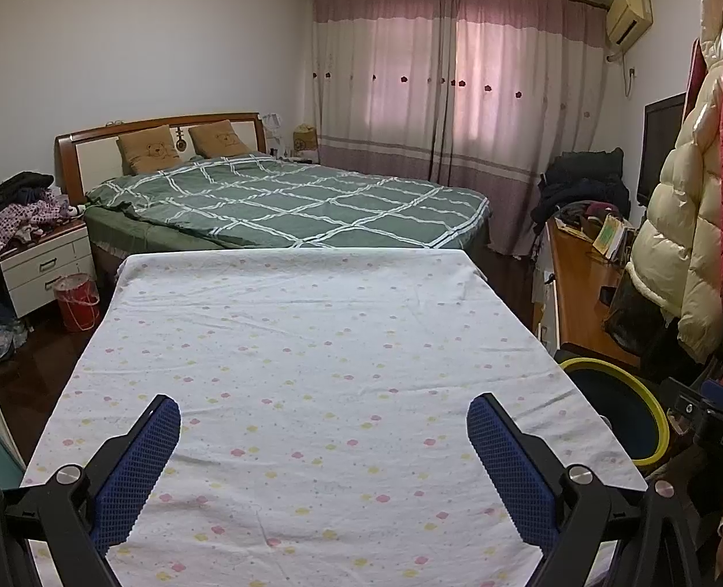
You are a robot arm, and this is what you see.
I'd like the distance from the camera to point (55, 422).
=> 23.7 cm.
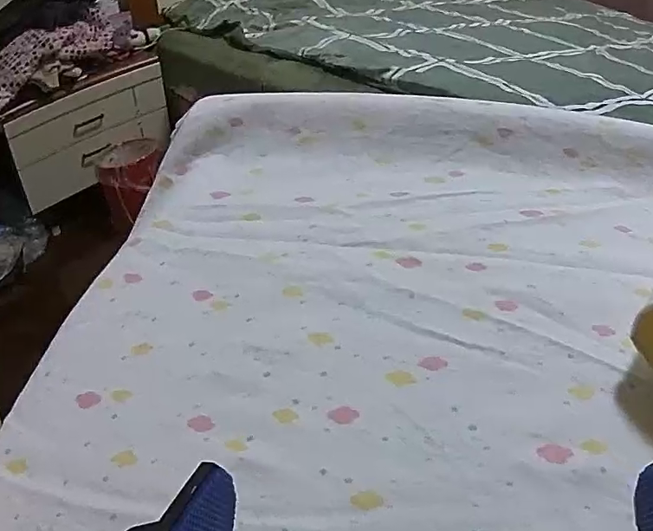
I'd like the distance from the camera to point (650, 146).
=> 28.9 cm.
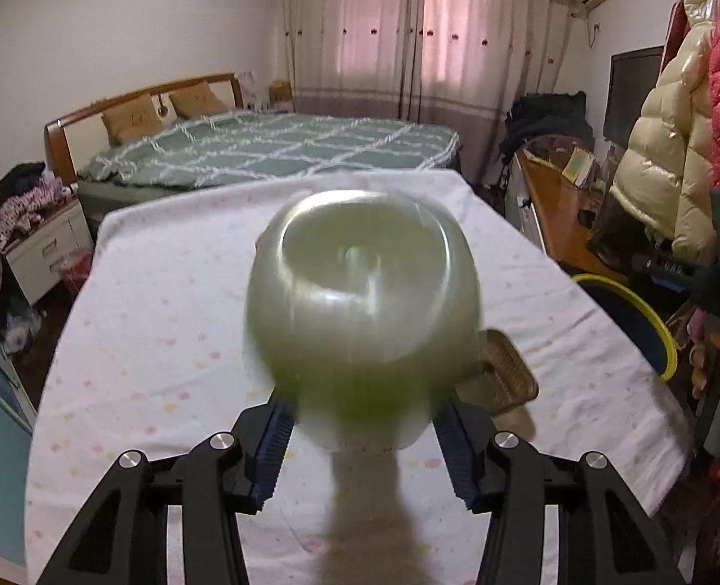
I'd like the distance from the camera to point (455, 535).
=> 14.0 cm.
